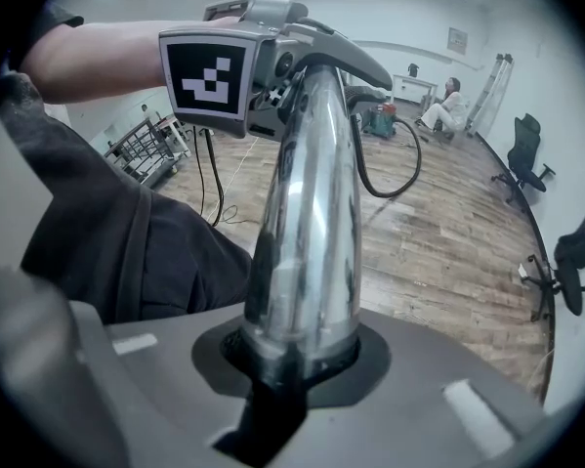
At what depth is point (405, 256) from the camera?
0.802m

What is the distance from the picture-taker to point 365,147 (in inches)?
56.64

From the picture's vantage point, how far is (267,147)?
1743mm

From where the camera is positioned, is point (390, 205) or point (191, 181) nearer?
point (390, 205)

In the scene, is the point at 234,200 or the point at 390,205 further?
the point at 234,200

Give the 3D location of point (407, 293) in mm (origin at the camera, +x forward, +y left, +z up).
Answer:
(696, -661, -352)

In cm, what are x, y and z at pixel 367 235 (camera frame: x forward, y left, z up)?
(92.5, -50.2, -1.6)

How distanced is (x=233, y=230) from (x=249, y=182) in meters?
0.562

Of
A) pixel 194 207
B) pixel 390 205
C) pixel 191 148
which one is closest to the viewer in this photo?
pixel 390 205

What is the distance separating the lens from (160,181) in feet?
6.417

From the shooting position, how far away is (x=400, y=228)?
902mm

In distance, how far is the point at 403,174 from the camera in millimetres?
1145

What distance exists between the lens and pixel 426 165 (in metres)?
1.163

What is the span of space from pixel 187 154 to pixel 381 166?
309.0 centimetres

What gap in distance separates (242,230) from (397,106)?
13.025ft

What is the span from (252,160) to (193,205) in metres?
0.844

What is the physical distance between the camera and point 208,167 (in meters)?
1.772
